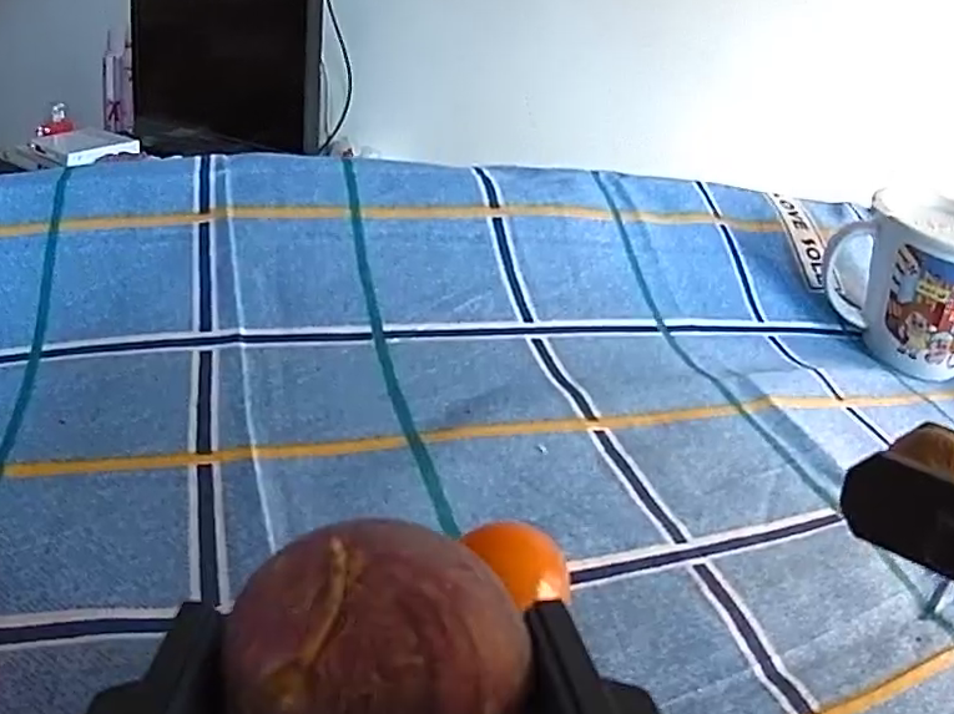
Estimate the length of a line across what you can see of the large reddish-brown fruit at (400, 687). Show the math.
Real span ≈ 4.0 cm
Opposite edges: (223, 687), (529, 687)
Span in pixels = 529 − 223 = 306 px
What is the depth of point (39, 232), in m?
0.347
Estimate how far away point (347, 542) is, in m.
0.102
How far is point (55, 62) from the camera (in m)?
2.665
